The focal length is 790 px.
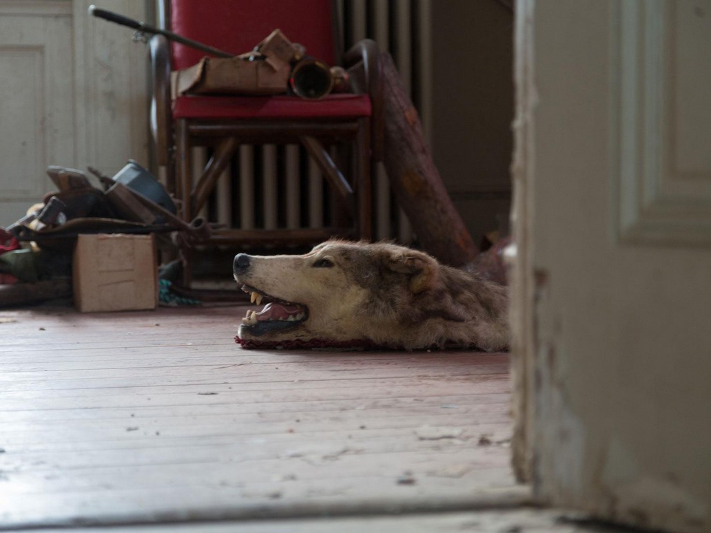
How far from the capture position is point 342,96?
12.1ft

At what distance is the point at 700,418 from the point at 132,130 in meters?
4.44

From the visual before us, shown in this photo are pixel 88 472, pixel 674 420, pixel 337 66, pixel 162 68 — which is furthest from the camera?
pixel 337 66

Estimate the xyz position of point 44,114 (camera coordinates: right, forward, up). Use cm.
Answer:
(-193, 485, 94)

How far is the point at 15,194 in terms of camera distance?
190 inches

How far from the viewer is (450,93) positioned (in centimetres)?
524

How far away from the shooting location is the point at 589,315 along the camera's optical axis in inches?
35.5

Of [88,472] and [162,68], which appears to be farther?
[162,68]

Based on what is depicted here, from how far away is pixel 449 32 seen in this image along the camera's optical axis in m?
5.20

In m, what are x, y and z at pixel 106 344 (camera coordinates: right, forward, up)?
(-0.75, 2.37, -0.24)

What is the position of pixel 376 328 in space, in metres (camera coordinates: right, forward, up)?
(0.06, 2.28, -0.18)

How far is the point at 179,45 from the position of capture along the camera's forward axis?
14.1 feet

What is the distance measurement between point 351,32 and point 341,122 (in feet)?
4.53

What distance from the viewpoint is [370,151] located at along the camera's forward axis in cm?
391

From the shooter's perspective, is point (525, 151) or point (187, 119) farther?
point (187, 119)

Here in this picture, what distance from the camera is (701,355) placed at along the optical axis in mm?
883

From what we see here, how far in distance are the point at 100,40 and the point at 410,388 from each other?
153 inches

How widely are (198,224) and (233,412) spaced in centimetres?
226

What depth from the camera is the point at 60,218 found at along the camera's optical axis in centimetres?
349

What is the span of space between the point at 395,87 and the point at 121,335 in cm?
224

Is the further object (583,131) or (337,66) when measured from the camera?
(337,66)

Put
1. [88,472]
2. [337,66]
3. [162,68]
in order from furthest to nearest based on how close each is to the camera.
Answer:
1. [337,66]
2. [162,68]
3. [88,472]

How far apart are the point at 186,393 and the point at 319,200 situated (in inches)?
128
